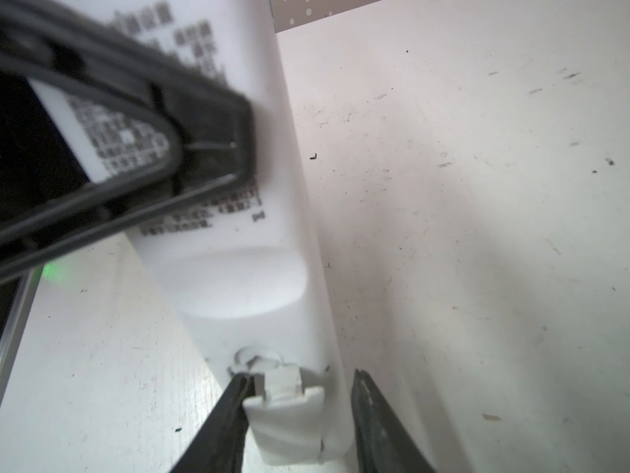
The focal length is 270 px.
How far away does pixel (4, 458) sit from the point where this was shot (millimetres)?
148
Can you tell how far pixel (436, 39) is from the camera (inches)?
11.8
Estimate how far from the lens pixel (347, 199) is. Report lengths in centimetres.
21.0
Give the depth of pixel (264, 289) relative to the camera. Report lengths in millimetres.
71
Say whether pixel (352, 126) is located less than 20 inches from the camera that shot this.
Yes
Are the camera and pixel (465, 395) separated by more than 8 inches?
No
